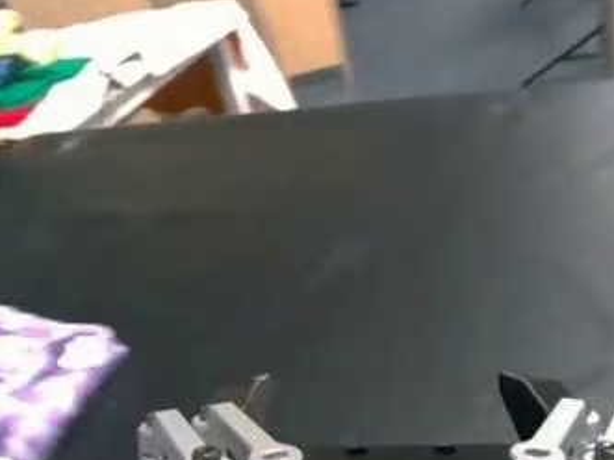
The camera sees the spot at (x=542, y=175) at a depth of 0.453 meters.
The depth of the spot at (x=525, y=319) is 0.344 meters.
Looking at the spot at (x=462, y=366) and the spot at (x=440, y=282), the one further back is the spot at (x=440, y=282).
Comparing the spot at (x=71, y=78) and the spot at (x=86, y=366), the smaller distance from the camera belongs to the spot at (x=86, y=366).
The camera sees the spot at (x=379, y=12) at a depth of 3.670 meters.
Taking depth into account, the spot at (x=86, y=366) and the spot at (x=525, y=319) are 0.277 meters apart.
